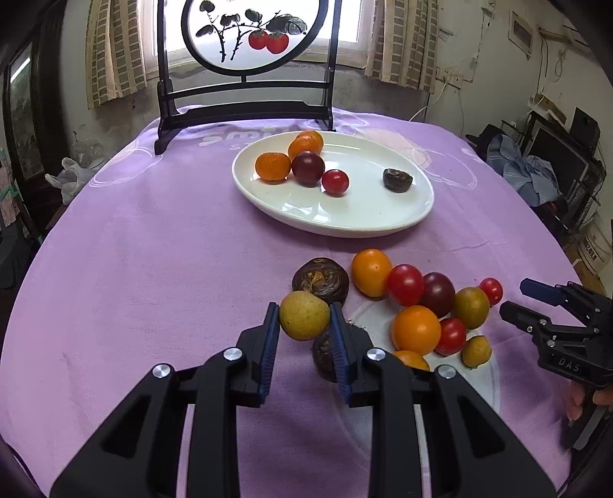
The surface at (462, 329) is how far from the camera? 14.5 cm.
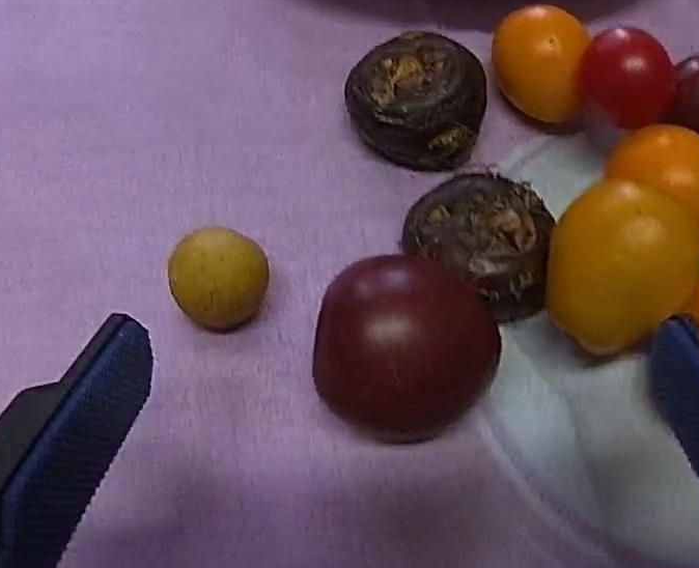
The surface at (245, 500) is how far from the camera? 14.2 cm.
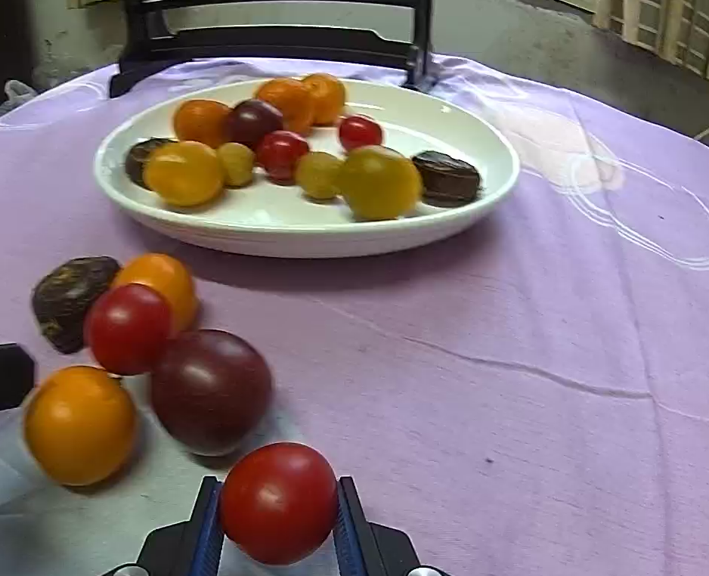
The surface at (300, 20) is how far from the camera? 102.7 cm.
